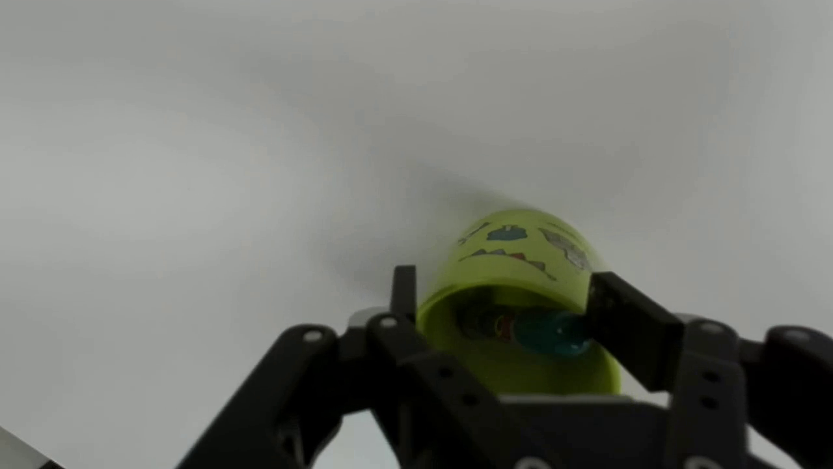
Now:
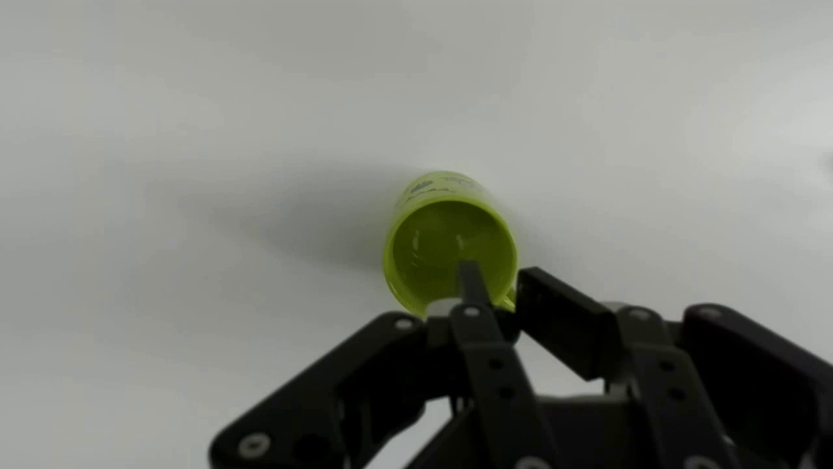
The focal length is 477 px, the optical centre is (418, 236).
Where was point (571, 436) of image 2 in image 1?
on the gripper
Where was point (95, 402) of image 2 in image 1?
[39, 357]
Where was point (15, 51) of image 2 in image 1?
out of view
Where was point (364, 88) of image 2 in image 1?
[368, 94]
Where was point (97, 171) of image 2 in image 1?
[58, 119]
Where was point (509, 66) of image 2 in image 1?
[576, 111]
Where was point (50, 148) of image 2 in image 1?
[14, 80]
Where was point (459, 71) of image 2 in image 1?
[502, 100]
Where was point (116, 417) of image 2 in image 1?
[57, 378]
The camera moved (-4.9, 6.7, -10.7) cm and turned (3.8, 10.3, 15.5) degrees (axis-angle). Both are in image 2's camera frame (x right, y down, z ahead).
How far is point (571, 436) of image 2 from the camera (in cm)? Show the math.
Match in image 1: it moves with the camera, so can't triangulate
Estimated depth ≈ 8.7 cm
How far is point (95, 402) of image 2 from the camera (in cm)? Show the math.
Match in image 1: (39, 357)
Lens distortion: small
Corrected for the turn = (39, 357) rotated by (-3.8, -10.3, -15.5) degrees = (-75, 548)
Shift in x = -75 - 95 = -170 px
Pixels from centre = -75 - 418 = -493 px
Depth = (focal length * move right - pixels from centre * move ahead) / shift = (477 * (-4.9) - (-493) * (-10.7)) / (-170) = (-2337.3 - 5275.1) / (-170) = -7612.4 / (-170) = 44.8 cm
